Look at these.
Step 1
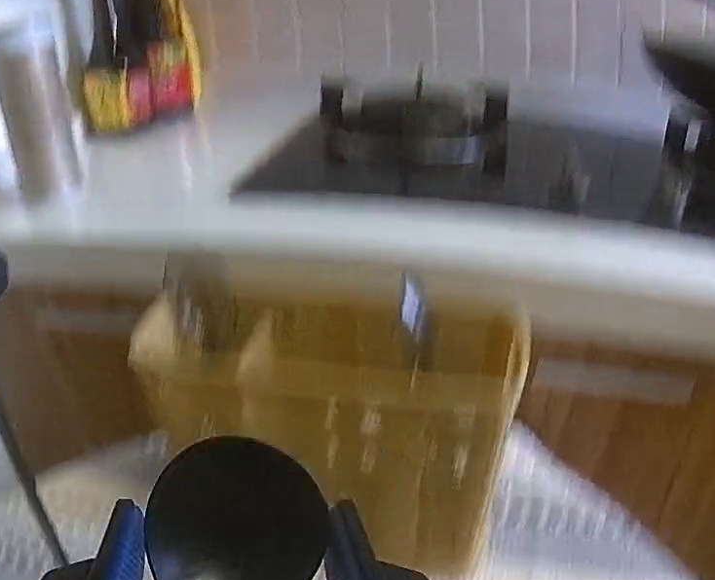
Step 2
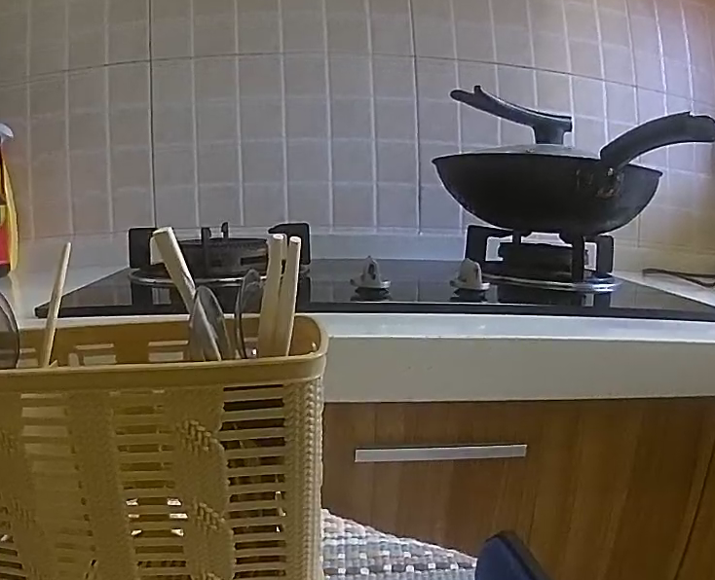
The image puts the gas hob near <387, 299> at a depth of 543 mm.
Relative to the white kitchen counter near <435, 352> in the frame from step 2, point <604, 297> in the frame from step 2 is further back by 188 mm.
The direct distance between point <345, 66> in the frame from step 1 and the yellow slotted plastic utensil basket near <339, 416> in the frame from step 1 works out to 812 mm.
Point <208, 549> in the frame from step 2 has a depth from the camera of 234 mm.
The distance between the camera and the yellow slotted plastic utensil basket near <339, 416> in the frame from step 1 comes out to 269 mm.
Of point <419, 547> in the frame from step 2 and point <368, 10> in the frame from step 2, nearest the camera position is point <419, 547> in the frame from step 2.
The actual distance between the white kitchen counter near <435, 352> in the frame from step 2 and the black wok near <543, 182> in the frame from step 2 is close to 315 mm.
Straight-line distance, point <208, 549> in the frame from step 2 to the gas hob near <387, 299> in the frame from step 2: 338 mm.
